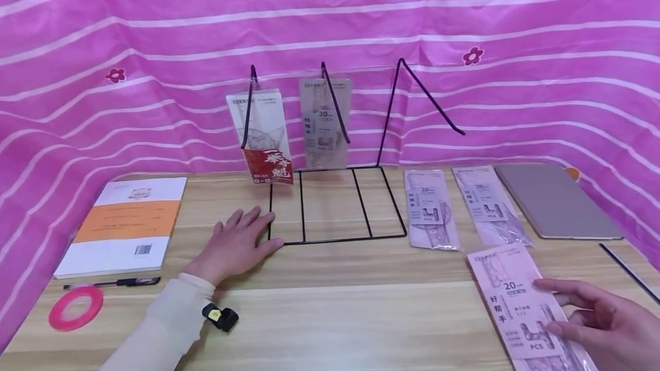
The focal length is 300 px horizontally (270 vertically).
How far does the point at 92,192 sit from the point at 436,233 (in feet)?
2.235

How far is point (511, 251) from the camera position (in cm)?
47.9

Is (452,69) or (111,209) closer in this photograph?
(452,69)

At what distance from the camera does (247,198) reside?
0.614m

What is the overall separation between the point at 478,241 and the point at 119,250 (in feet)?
2.058

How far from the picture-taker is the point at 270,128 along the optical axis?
0.472 m

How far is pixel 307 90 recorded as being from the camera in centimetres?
47.3

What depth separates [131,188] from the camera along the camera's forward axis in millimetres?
609

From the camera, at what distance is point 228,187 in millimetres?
632

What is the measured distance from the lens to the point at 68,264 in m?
0.468

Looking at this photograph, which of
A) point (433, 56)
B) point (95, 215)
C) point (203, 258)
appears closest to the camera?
point (203, 258)

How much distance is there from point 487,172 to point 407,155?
18.1cm

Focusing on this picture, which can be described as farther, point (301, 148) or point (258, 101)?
point (301, 148)

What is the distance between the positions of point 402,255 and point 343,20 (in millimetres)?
434

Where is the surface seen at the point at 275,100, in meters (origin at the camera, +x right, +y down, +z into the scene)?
(-0.081, -0.141, 0.435)

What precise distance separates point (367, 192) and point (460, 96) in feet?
0.896

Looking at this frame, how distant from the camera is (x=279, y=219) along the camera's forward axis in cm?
57.7

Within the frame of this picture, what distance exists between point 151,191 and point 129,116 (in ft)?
0.576

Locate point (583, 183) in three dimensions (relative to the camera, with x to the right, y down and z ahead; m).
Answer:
(0.542, -0.005, 0.666)

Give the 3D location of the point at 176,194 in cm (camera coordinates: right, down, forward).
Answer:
(-31.8, 2.1, 59.4)

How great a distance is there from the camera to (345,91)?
0.472m

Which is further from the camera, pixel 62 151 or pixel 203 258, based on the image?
pixel 62 151

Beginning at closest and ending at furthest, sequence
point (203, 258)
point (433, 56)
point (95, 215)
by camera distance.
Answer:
1. point (203, 258)
2. point (433, 56)
3. point (95, 215)
